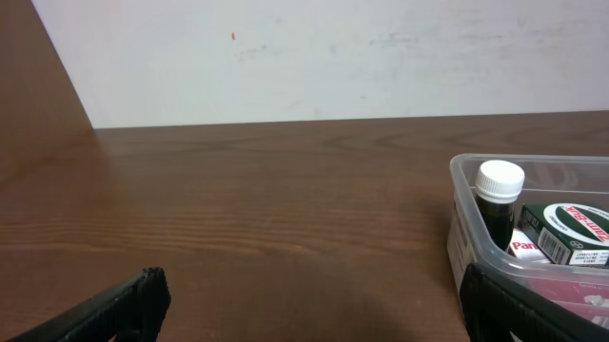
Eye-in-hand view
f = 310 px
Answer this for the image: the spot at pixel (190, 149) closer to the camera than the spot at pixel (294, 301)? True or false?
false

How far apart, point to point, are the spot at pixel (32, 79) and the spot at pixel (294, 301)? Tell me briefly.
Roughly 60.9 centimetres in a straight line.

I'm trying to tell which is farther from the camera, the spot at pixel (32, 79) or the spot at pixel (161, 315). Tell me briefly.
The spot at pixel (32, 79) is more distant.

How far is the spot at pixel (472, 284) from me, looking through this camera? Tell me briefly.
Its depth is about 9.0 centimetres.

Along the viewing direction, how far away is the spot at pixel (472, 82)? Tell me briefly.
Depth: 54.7 centimetres.

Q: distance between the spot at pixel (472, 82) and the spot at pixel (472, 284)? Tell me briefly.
Just about 55.4 centimetres.

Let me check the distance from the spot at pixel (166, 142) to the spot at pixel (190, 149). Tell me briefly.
approx 7.0 centimetres

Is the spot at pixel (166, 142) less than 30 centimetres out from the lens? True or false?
false

